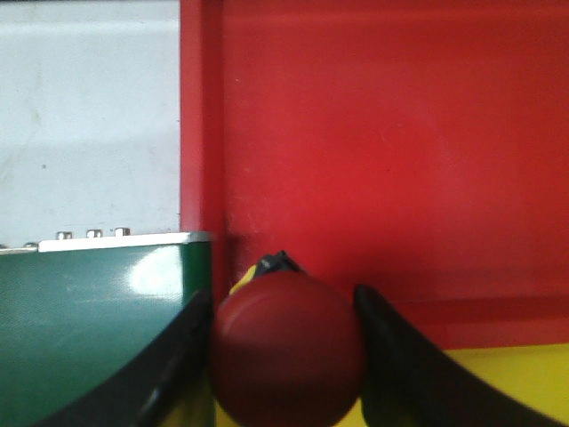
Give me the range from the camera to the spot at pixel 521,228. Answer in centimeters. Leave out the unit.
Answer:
28
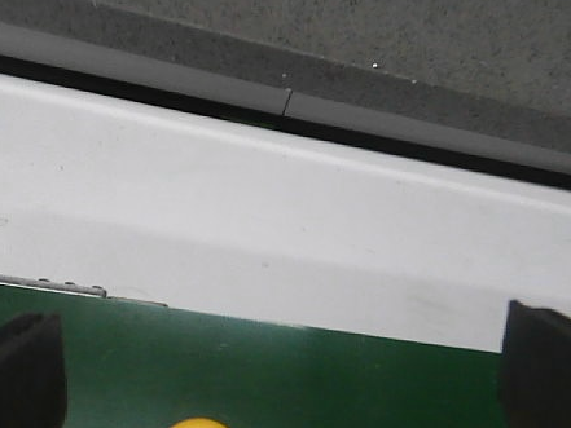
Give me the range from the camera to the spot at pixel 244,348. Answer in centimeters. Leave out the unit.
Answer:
35
